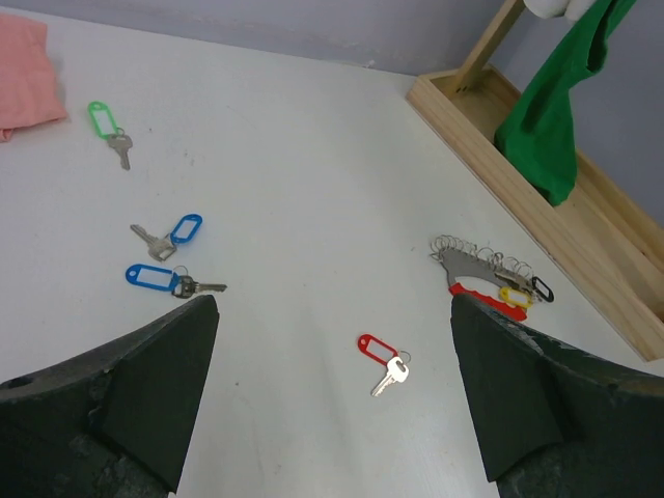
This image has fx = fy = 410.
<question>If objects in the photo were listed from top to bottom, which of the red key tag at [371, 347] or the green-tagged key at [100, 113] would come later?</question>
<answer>the red key tag</answer>
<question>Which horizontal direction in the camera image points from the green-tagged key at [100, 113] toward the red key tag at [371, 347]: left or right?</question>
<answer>right</answer>
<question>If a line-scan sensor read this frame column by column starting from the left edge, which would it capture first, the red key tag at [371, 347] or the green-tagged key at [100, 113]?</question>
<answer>the green-tagged key</answer>
